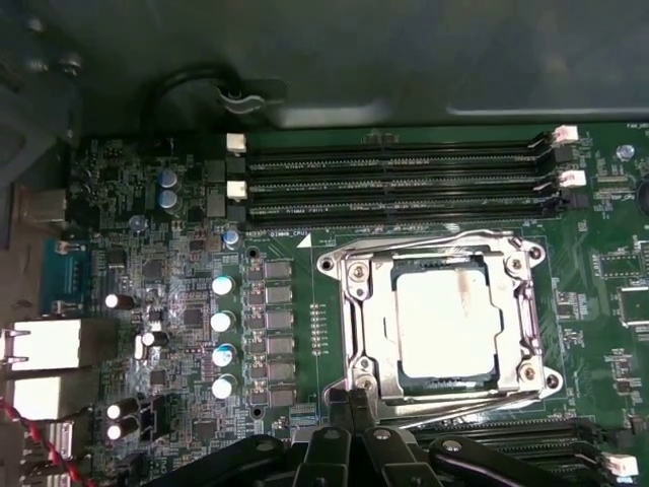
Question: How long would a straight line from the surface at (384, 95) to the cpu cover at (369, 326) be?
Answer: 97 mm

Question: What's the distance from my viewpoint to the cpu cover at (369, 326)?
Answer: 167 mm

Question: Check which of the surface at (31, 38) and the surface at (583, 111) is farther from the camera.
Answer: the surface at (583, 111)

